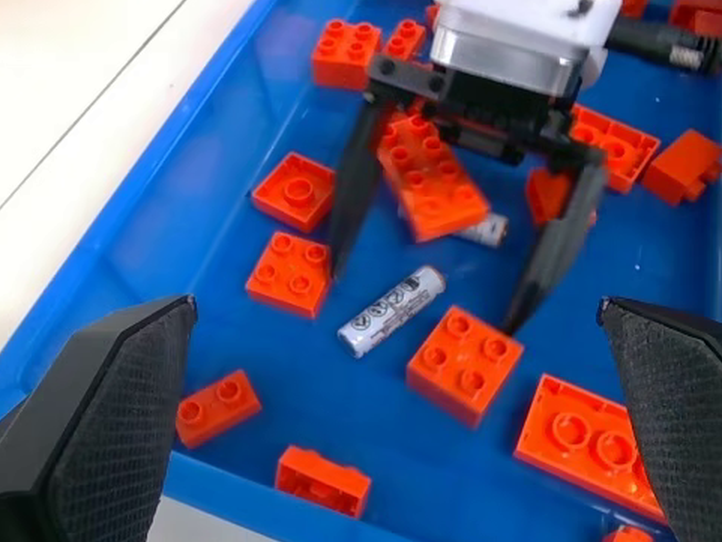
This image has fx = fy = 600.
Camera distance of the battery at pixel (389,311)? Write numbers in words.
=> Two hundred twenty-four millimetres
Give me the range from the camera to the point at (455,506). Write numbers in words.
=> One hundred ninety-six millimetres
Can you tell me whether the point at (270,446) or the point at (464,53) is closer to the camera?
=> The point at (464,53)
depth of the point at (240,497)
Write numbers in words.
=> One hundred forty-eight millimetres
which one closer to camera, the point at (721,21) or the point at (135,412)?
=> The point at (135,412)
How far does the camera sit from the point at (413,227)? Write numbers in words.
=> Two hundred forty-five millimetres
